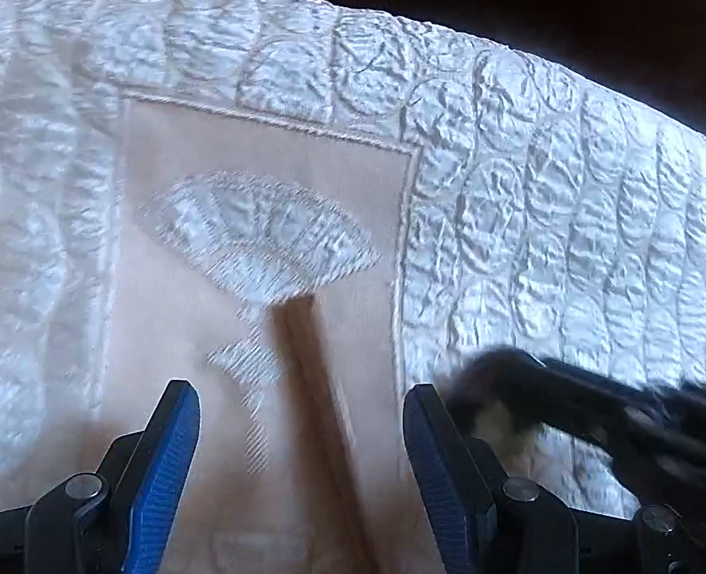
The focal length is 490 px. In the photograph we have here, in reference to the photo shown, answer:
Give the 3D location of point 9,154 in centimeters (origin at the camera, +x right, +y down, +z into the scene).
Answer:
(-11.3, -4.5, 12.9)

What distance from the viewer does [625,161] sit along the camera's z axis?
0.196 m

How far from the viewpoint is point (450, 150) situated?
0.169m

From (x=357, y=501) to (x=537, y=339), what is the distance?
3.84 inches

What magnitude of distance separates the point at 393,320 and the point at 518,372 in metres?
0.046

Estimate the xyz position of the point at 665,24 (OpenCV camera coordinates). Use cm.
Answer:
(54.9, -43.8, 62.4)

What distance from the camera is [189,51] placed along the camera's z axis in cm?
13.9

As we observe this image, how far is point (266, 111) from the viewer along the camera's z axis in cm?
15.0

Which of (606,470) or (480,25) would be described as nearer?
(606,470)

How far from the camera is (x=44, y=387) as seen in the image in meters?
0.125

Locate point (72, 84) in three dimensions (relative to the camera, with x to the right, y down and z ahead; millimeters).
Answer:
(-89, -66, 130)

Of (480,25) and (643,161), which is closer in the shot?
(643,161)

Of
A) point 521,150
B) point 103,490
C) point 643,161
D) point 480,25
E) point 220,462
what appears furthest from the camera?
point 480,25

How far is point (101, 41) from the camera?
5.08 inches

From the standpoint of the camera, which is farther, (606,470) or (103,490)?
(606,470)

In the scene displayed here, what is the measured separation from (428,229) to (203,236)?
79 millimetres

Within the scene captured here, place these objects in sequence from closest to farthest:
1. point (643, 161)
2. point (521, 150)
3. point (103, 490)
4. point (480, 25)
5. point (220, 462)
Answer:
point (103, 490), point (220, 462), point (521, 150), point (643, 161), point (480, 25)

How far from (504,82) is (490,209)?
50 millimetres

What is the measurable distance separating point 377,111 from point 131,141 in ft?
0.271

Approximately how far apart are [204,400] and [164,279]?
0.133ft

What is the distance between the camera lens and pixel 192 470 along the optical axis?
5.15 inches

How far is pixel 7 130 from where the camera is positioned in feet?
0.416

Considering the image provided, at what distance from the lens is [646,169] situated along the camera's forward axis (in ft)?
0.657
